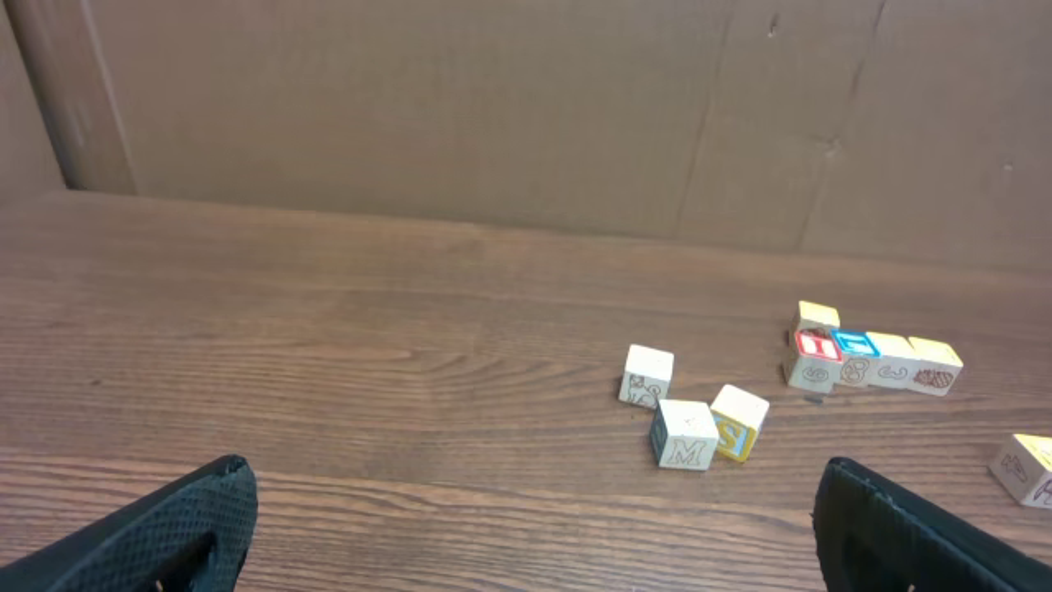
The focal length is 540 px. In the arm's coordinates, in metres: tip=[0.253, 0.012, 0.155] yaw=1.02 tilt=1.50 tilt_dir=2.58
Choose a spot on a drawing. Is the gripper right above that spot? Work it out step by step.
Drawing: at (937, 379)
Where the gripper would land: below the picture
Gap right in the picture ≈ 0.325 m
Gap up in the picture ≈ 0.250 m
Picture right, in the arm's axes = (cos(yaw), sin(yaw)) = (cos(1.02), sin(1.02)) = (0.523, 0.852)
Picture up, in the arm's axes = (-sin(yaw), cos(yaw)) = (-0.852, 0.523)
Move = gap right * picture right + gap up * picture up = 0.325 * (0.523, 0.852) + 0.250 * (-0.852, 0.523) = (-0.043, 0.408) m
Target = tip + move = (0.253, 0.012) + (-0.043, 0.408) = (0.210, 0.420) m
Length of the move = sqrt((-0.043)^2 + 0.408^2) = 0.410 m
Lined up (within 0.02 m)? 0.410 >= 0.02, so no
